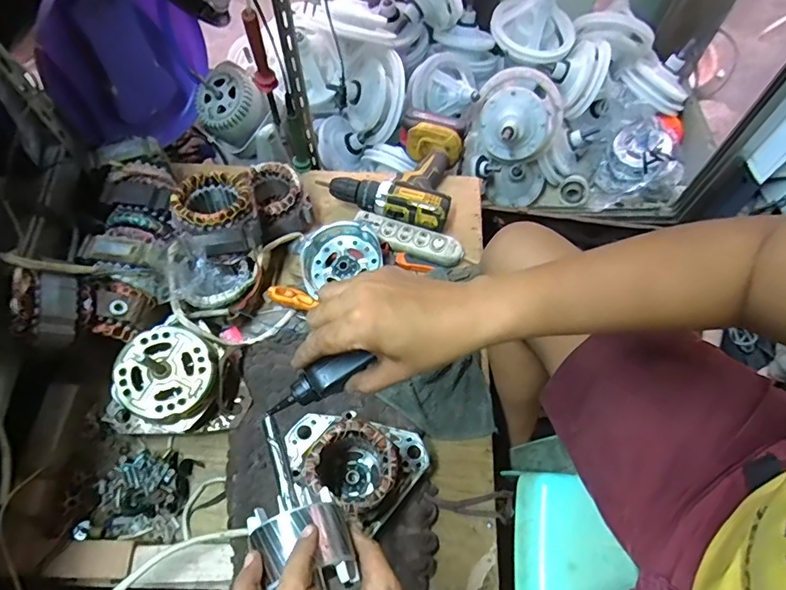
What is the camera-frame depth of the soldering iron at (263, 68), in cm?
65.6
